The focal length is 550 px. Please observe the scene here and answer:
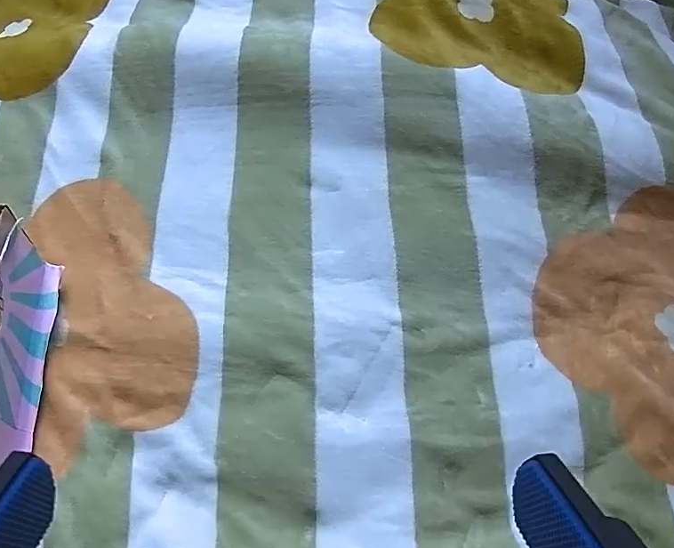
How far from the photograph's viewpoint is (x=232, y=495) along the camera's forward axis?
367 millimetres

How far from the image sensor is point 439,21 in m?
0.546

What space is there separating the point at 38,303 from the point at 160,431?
0.147 meters

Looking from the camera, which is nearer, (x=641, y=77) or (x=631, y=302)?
(x=631, y=302)

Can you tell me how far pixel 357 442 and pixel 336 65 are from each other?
347 mm

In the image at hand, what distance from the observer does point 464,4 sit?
1.821 feet

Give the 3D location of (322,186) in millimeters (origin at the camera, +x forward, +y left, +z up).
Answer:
(486, 12, 79)

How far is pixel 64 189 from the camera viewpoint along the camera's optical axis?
477 millimetres

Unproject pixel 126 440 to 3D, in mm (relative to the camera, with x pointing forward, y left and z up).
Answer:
(381, 159, -127)

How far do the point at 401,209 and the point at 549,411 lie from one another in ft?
0.696

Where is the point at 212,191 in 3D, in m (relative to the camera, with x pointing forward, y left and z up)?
(0.483, 0.112, 0.075)

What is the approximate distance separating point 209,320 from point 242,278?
4.5cm

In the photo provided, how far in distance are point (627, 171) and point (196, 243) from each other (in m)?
0.407

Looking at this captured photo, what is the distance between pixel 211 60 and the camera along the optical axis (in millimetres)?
511

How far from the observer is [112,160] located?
0.491m

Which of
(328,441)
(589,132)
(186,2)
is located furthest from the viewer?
(186,2)

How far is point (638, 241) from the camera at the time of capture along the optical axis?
46.0 centimetres

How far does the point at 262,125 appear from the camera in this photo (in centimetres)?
50.6

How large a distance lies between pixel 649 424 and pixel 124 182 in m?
0.513

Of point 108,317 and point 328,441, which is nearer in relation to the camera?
point 328,441

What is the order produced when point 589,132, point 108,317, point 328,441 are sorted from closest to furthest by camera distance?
point 328,441
point 108,317
point 589,132

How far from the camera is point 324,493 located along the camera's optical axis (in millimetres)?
371

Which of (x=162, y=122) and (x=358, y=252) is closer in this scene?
(x=358, y=252)
